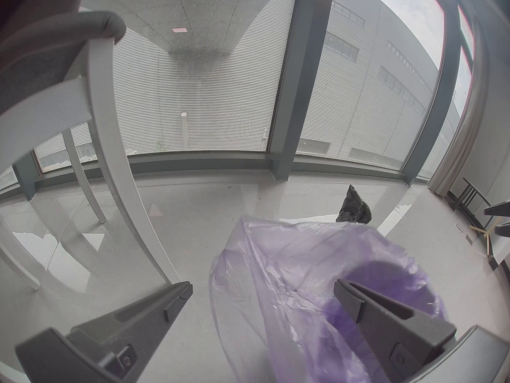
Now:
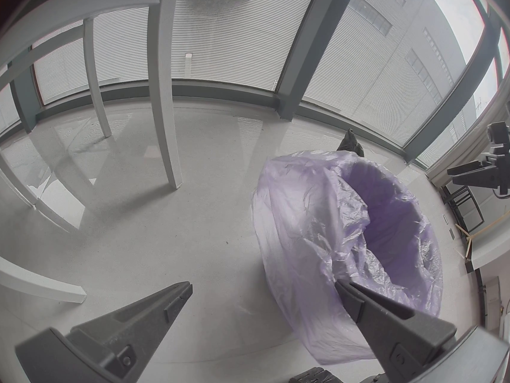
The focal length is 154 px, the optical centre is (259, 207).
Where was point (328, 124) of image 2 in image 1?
[323, 172]
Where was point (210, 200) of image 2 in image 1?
[214, 297]
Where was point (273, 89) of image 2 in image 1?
[264, 149]
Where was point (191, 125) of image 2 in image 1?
[186, 205]
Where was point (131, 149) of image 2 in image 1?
[128, 239]
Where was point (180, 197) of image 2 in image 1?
hidden
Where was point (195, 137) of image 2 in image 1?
[191, 220]
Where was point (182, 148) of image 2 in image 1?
[178, 236]
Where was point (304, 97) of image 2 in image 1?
[297, 151]
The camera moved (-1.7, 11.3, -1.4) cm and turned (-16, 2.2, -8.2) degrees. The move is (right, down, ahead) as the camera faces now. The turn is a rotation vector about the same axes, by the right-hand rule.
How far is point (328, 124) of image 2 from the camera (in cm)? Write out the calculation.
Match in image 1: (323, 172)
Lens distortion: too large to triangulate
Depth ≈ 80.9 cm
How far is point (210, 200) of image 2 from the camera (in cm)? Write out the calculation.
Match in image 1: (214, 297)
Lens distortion: too large to triangulate
Depth ≈ 36.2 cm
